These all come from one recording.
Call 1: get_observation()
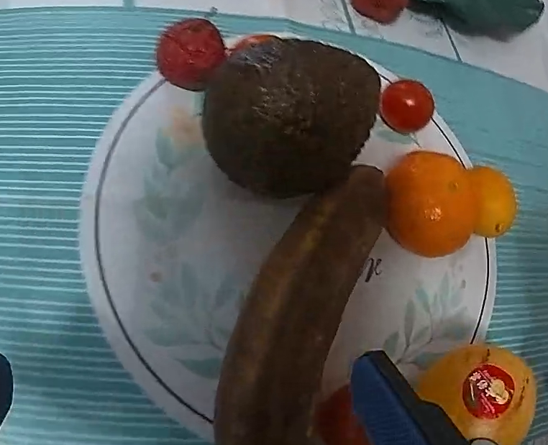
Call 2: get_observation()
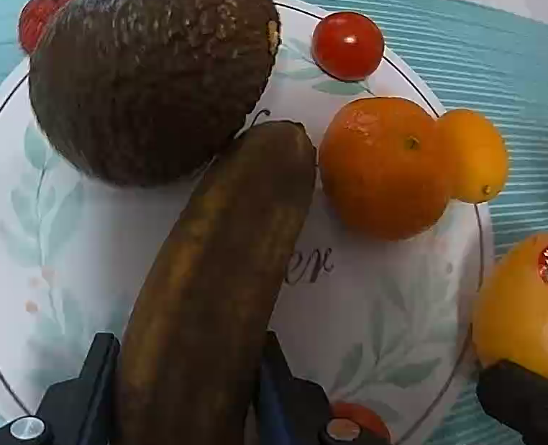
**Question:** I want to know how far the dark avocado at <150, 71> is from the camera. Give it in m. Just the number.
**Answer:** 0.097

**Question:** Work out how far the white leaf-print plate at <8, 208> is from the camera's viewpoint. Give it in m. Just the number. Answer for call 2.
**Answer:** 0.130

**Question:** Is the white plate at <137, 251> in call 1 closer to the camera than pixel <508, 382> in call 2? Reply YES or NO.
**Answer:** NO

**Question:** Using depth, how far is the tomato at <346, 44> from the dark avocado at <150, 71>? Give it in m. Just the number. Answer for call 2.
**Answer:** 0.089

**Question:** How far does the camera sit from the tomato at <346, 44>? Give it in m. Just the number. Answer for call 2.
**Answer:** 0.157

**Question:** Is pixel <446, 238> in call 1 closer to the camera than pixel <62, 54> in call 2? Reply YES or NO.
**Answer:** NO

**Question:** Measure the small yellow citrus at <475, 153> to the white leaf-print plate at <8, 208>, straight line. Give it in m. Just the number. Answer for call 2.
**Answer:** 0.163

